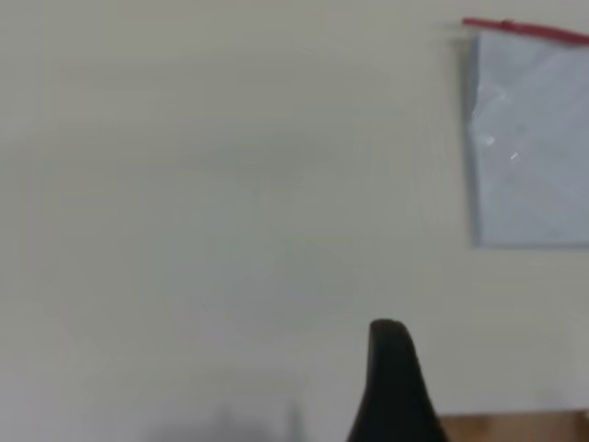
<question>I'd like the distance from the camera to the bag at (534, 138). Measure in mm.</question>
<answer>roughly 537 mm</answer>
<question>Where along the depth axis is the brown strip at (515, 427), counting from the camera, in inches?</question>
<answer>roughly 17.9 in</answer>
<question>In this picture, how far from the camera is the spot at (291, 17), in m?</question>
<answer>roughly 0.564 m</answer>
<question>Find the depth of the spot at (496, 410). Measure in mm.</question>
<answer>roughly 458 mm</answer>
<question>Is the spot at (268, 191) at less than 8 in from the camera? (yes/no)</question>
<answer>no</answer>
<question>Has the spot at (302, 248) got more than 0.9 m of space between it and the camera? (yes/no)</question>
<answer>no</answer>
